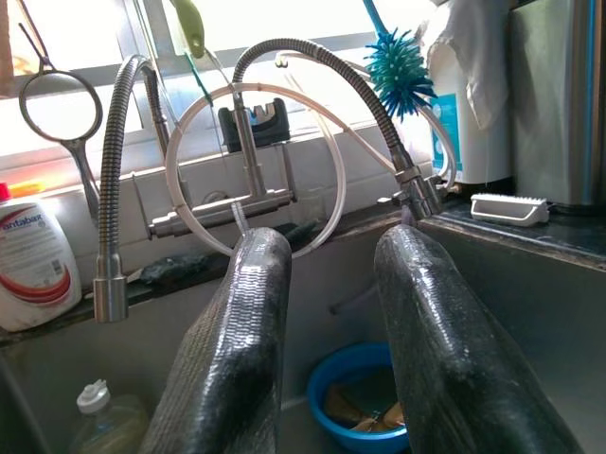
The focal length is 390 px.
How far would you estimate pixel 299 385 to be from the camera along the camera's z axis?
515 millimetres

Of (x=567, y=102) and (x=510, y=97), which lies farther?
(x=510, y=97)

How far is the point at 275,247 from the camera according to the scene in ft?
0.29

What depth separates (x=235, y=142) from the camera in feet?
1.59

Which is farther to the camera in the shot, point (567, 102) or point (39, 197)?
point (39, 197)

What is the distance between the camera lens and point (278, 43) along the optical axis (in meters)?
0.39

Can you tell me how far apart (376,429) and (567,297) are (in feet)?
0.81

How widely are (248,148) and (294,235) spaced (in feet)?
0.40

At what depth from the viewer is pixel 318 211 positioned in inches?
20.30

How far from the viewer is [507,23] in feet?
1.40

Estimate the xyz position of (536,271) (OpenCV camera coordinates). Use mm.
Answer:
(222, 42, 360)

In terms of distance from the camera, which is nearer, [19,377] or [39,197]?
[19,377]

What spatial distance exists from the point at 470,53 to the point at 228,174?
1.083 ft

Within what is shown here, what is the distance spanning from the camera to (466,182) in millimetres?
493

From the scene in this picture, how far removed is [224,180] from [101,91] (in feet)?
0.58

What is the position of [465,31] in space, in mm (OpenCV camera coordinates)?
(184, -229, 429)

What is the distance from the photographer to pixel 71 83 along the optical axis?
1.376ft

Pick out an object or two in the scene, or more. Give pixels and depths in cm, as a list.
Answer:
- coiled faucets (255, 179): 46.6 cm
